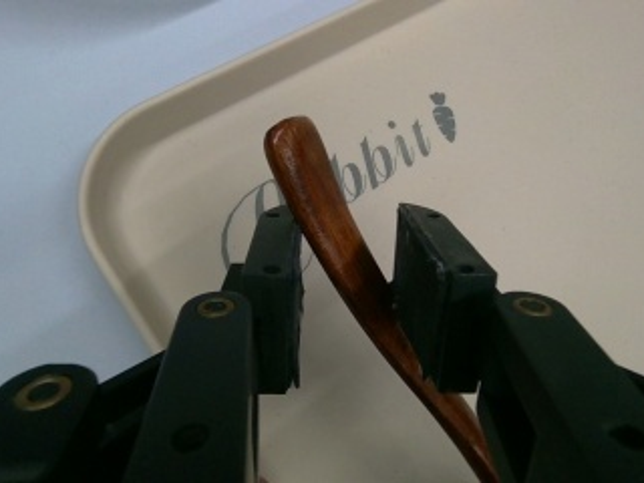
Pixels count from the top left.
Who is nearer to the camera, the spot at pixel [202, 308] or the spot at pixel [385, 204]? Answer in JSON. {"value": "spot at pixel [202, 308]"}
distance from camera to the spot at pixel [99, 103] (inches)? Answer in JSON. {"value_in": 5.5}
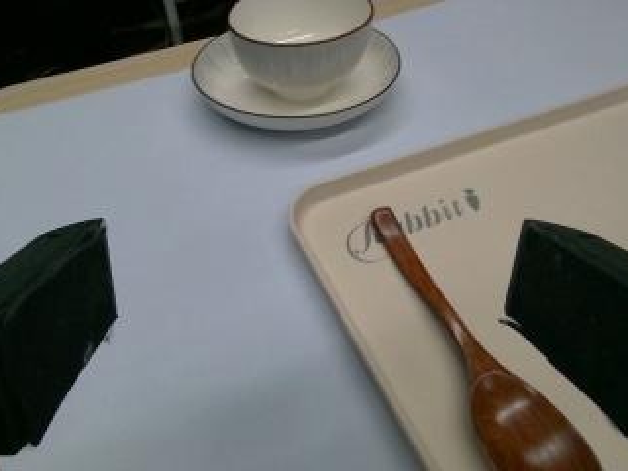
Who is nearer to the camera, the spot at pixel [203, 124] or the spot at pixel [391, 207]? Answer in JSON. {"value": "spot at pixel [391, 207]"}
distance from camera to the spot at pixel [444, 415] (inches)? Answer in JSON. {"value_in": 8.1}
